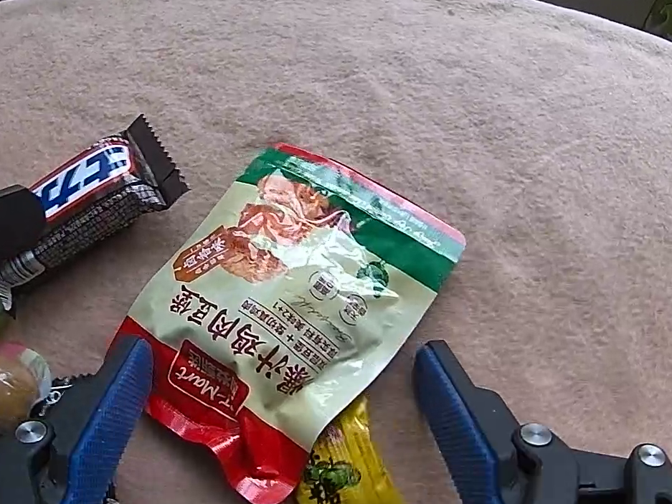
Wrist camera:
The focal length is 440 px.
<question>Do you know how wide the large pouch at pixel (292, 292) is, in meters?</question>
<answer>The large pouch at pixel (292, 292): about 0.065 meters.</answer>
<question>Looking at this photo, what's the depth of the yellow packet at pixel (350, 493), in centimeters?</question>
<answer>It's about 9.5 centimeters away.</answer>
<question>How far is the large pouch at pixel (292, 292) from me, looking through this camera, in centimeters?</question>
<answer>That's 11.4 centimeters.</answer>
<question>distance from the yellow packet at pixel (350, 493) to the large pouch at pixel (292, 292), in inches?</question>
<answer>approx 2.2 inches</answer>
